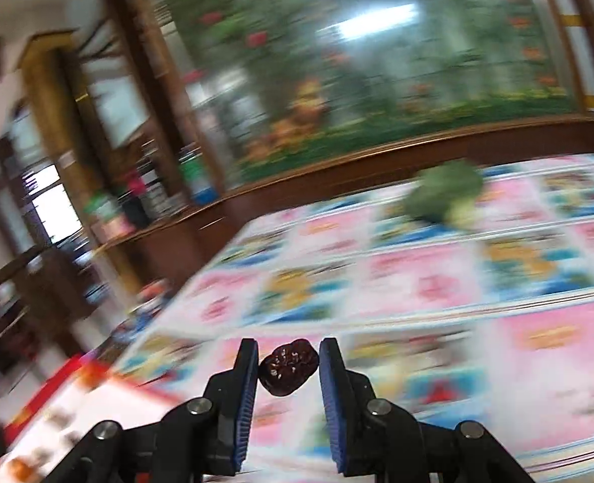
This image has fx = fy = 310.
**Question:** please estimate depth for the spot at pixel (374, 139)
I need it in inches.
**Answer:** 49.1 inches

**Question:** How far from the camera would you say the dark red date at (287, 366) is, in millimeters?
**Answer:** 113 millimeters

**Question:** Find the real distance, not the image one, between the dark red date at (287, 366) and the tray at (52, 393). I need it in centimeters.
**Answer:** 41.3 centimeters

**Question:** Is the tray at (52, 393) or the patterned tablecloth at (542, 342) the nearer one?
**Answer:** the patterned tablecloth

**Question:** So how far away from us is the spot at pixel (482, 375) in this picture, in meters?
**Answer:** 0.179 meters

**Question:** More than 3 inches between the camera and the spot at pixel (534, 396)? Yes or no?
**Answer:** yes

